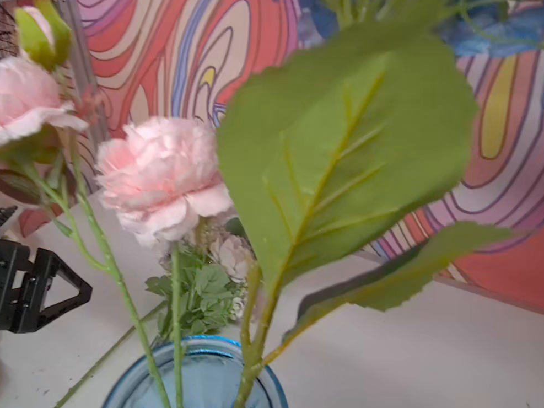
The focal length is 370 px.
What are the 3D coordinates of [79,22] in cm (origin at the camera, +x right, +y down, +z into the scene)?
(-38.6, -33.5, 72.6)

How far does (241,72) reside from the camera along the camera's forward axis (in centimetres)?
63.3

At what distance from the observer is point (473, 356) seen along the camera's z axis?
47.5 centimetres

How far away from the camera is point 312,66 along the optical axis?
0.435 feet

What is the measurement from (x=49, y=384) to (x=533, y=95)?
2.183ft

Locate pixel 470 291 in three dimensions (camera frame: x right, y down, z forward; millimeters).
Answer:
(295, 126, 581)

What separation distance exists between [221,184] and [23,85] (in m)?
0.103

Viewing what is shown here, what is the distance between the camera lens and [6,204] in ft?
0.582

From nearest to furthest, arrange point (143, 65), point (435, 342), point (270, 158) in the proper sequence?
point (270, 158), point (435, 342), point (143, 65)

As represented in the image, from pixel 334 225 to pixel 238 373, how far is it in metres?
0.109

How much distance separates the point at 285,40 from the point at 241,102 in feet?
1.564

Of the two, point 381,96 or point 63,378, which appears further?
point 63,378

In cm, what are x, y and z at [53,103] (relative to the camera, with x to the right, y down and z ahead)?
(-10.9, -4.6, 17.8)

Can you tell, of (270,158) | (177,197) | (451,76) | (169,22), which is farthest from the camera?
(169,22)

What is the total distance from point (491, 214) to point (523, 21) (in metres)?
0.414

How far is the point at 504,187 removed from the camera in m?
0.525

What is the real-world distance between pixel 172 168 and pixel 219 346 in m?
0.108

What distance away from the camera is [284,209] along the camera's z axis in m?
0.168

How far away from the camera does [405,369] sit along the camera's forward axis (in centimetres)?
45.5

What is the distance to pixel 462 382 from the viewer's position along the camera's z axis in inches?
17.53

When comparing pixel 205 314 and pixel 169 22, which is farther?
pixel 169 22

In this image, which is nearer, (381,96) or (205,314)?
(381,96)

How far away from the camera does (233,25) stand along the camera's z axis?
60.3 cm
